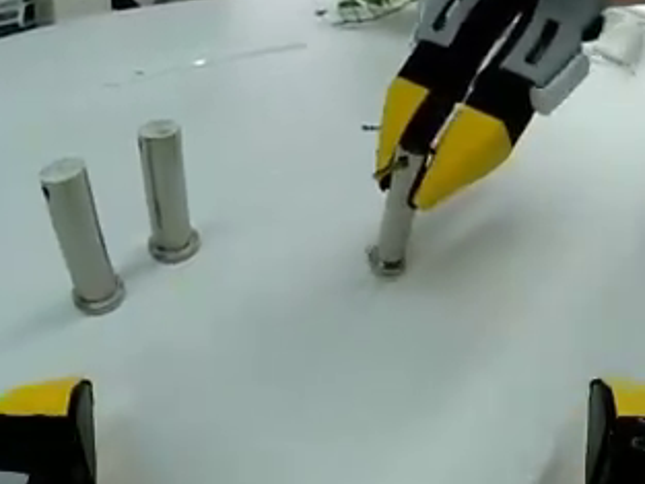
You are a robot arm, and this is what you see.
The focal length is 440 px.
Need to know if the spot at (530, 21) is further from the camera than the spot at (213, 215). no
distance from camera to the spot at (338, 270)? Reply in plain English. The spot at (338, 270) sits about 8.1 in away.
Pick the nearer of the spot at (466, 155) and the spot at (641, 163). Reply in plain English. The nearer one is the spot at (466, 155).
Farther one, the spot at (472, 359) or the spot at (223, 25)? Reply in plain English. The spot at (223, 25).
Distance between the spot at (213, 215) and the spot at (641, 163) please
Reply in plain English. It's about 15.6 in.
